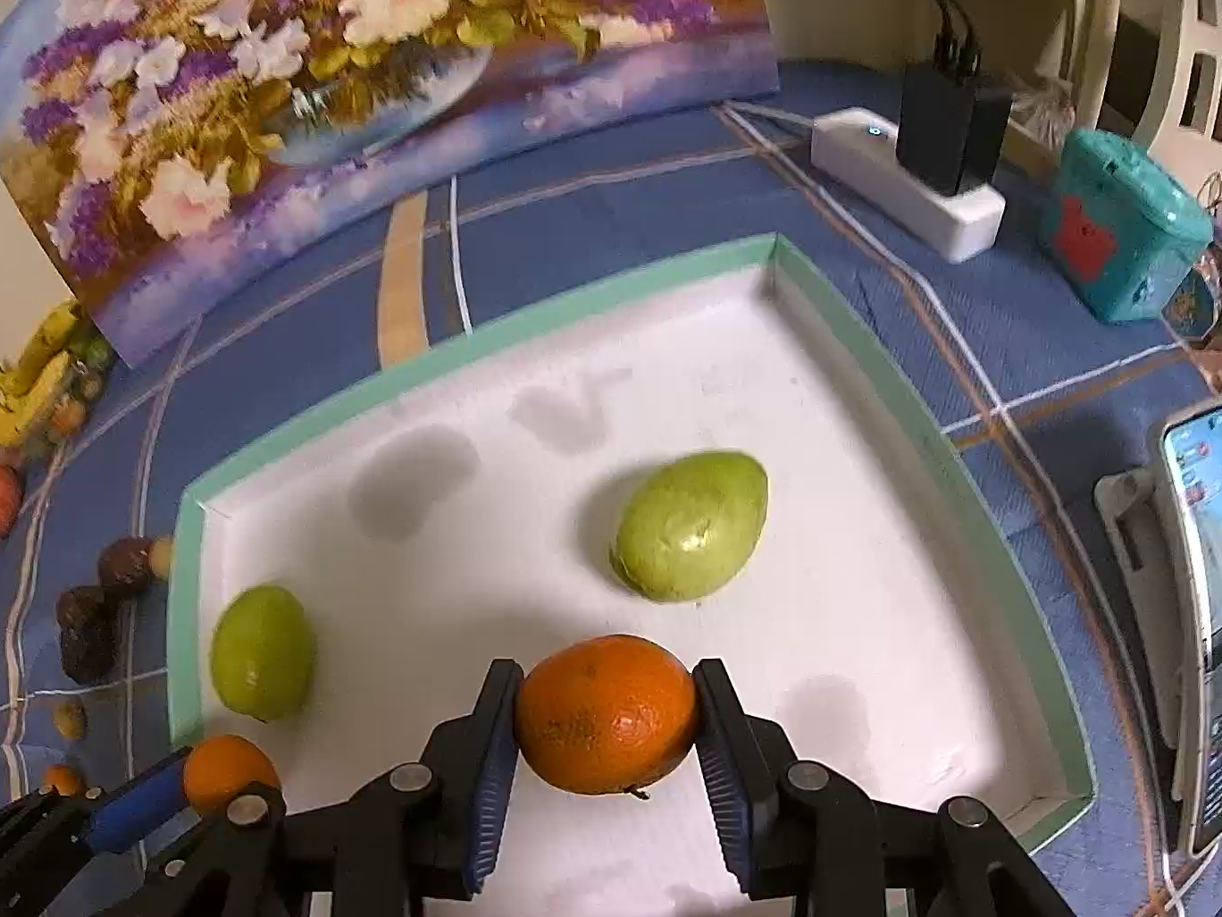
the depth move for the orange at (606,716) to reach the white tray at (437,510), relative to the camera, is farther
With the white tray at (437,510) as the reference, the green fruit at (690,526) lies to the right in the picture.
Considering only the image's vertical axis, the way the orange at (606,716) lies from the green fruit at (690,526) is down.
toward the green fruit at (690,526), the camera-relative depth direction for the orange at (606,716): farther
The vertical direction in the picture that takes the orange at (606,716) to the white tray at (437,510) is up.
